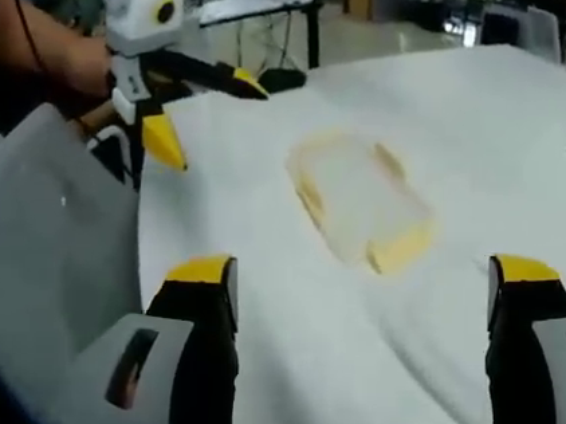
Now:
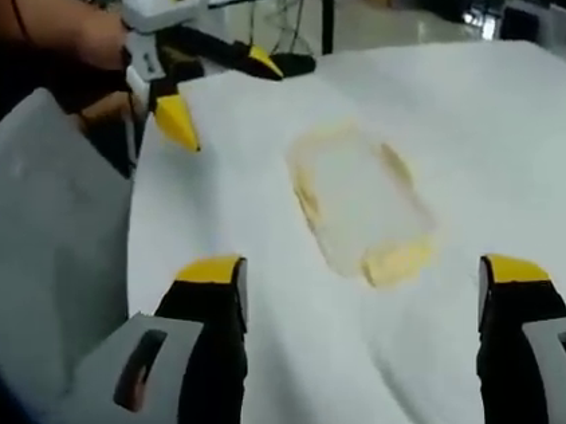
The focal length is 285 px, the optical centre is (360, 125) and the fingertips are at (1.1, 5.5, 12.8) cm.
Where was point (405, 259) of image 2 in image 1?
[408, 247]
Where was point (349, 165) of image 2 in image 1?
[347, 167]
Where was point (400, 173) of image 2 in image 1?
[395, 171]
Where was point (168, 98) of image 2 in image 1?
[154, 118]
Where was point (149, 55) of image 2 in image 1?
[134, 77]
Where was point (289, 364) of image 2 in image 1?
[296, 354]
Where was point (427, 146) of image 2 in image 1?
[418, 146]
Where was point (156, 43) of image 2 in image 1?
[140, 66]
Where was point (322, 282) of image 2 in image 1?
[329, 272]
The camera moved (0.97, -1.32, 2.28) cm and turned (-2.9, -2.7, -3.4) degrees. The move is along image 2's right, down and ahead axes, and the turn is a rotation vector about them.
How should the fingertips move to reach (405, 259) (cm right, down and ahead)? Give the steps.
In image 1: (408, 247)
Lens distortion: too large to triangulate
Depth by eye ≈ 22.3 cm
Right of the camera ≈ 3.9 cm
Down from the camera ≈ 11.5 cm
From the fingertips = (right, down, depth) − fingertips = (3.9, 11.5, 22.3) − (1.1, 5.5, 12.8) = (2.8, 6.0, 9.5) cm
Between the fingers? no
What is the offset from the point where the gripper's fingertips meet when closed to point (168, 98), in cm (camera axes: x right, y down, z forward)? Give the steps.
In image 1: (154, 118)
Lens distortion: too large to triangulate
Depth by eye ≈ 18.6 cm
Right of the camera ≈ -15.1 cm
Down from the camera ≈ -2.1 cm
From the fingertips = (right, down, depth) − fingertips = (-15.1, -2.1, 18.6) − (1.1, 5.5, 12.8) = (-16.2, -7.6, 5.8) cm
Between the fingers? no
